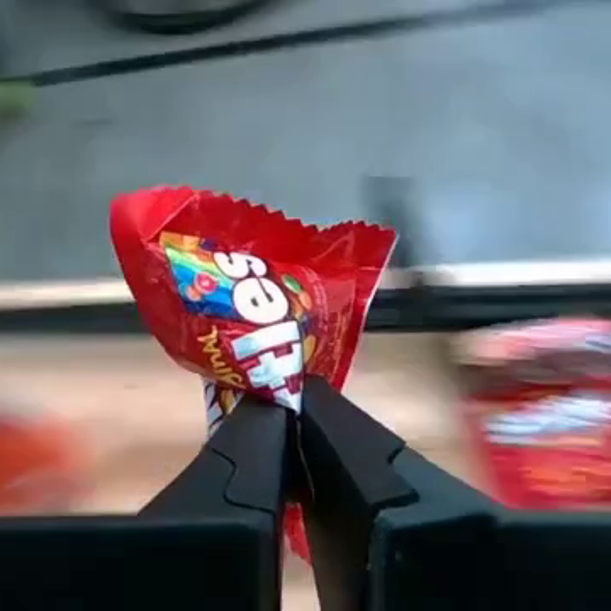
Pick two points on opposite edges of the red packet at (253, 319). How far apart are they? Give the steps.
True span ≈ 4.5 cm
Edge pixels: (135, 295), (356, 340)
Span in pixels = √((356 − 135)² + (340 − 295)²) = 226 px
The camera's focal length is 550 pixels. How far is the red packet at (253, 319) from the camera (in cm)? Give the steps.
Distance = focal length × true span / span in pixels = 550 × 4.5 / 226 = 11.0 cm
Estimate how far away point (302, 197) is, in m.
1.41
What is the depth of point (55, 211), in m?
1.57
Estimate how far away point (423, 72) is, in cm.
150.0
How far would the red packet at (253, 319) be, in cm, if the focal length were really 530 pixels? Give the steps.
Distance = focal length × true span / span in pixels = 530 × 4.5 / 226 = 10.6 cm
